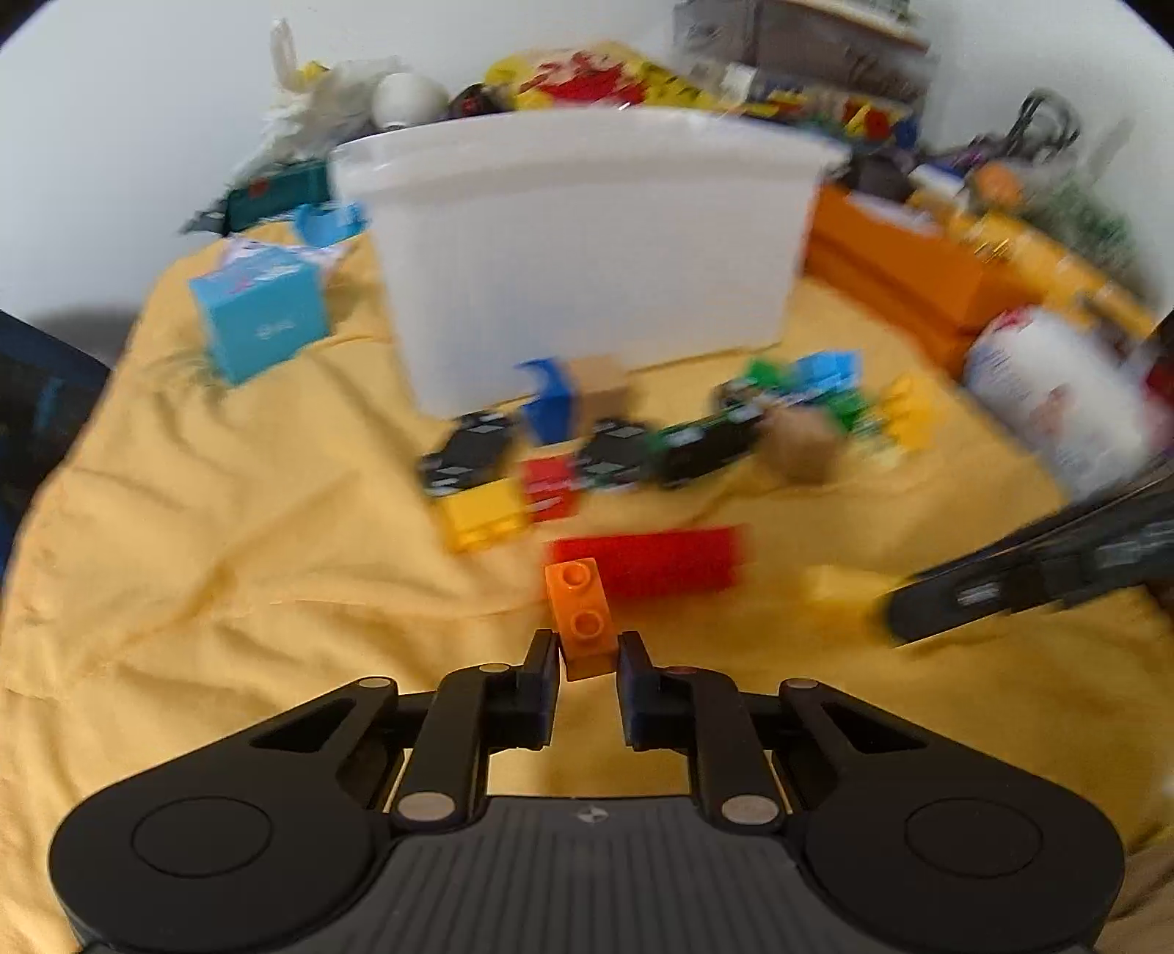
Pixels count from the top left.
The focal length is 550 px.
Is `depth(the small orange brick at (580, 610)) - depth(the white packet at (1050, 397))` positive or negative?
1. positive
2. negative
Answer:
2.
If this photo were rotated 180 degrees, would the blue carton at (260, 323) end up right of centre?
1. no
2. yes
Answer:
2.
A hand sweeping in sideways from the left side of the frame would come level with which one first, the white packet at (1050, 397) or the small orange brick at (580, 610)?
1. the small orange brick
2. the white packet
Answer:
1.
Would the lens need a longer focus distance for the small orange brick at (580, 610) than for the white packet at (1050, 397)?
1. no
2. yes
Answer:
1.
A guess about which side of the white packet at (1050, 397) the long red brick at (654, 562) is on turned out correct. Which side was guessed, left or right?
1. right
2. left
Answer:
2.
